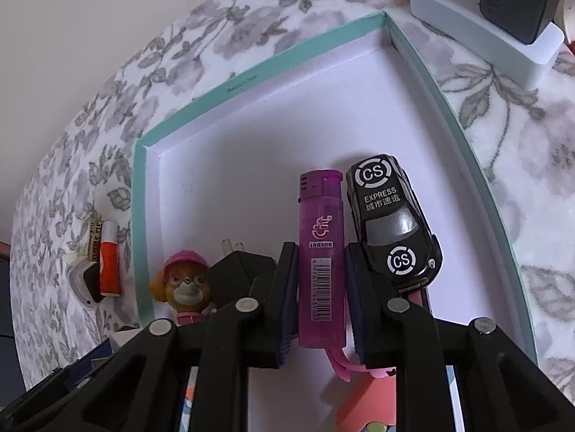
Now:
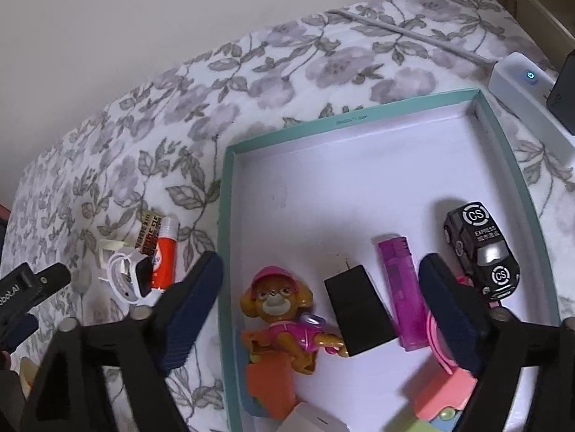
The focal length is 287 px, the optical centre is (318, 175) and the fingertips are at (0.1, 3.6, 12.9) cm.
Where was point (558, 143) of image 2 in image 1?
[509, 59]
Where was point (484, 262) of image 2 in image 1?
[376, 241]
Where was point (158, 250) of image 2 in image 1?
[101, 255]
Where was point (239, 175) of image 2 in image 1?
[153, 167]
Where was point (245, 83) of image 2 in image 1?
[164, 73]
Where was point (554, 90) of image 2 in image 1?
out of view
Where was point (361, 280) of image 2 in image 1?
[236, 265]
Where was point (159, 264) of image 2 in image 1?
[102, 268]
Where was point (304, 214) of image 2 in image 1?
[209, 196]
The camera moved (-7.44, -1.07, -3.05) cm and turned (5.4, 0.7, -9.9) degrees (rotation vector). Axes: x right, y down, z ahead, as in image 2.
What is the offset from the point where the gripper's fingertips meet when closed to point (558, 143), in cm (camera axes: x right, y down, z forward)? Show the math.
Same point in image 1: (509, 59)
Lens distortion: too large to triangulate
Depth by eye ≈ 17.7 cm
Right of the camera ≈ 20.2 cm
Down from the camera ≈ -2.7 cm
Offset = (right, down, depth) - fingertips = (20.2, -2.7, 17.7) - (0.1, 3.6, 12.9) = (20.1, -6.3, 4.8) cm
Between the fingers? no
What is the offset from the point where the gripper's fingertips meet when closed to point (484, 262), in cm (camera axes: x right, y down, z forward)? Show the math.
Same point in image 1: (376, 241)
Lens distortion: too large to triangulate
Depth by eye ≈ 14.1 cm
Right of the camera ≈ 9.7 cm
Down from the camera ≈ 5.0 cm
Offset = (right, down, depth) - fingertips = (9.7, 5.0, 14.1) - (0.1, 3.6, 12.9) = (9.6, 1.4, 1.2) cm
Between the fingers? no
